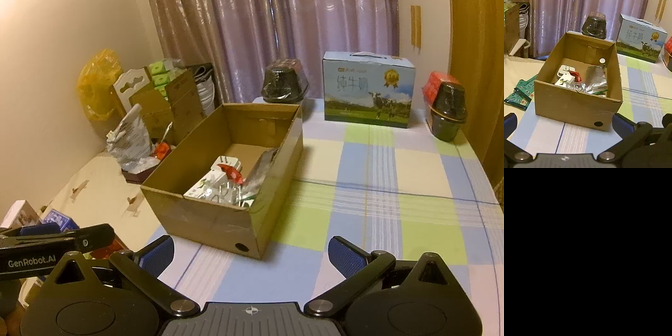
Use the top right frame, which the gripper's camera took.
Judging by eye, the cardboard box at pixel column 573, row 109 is 0.354 metres from the camera.
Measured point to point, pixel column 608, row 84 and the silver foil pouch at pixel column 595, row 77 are 0.070 metres apart.
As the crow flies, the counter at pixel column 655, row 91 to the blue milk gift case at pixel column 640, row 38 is 0.295 metres.
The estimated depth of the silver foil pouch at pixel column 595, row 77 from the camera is 0.489 metres.
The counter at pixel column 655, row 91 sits 0.606 metres from the camera.
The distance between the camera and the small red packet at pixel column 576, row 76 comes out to 0.486 metres.
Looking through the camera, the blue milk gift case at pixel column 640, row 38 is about 0.715 metres away.
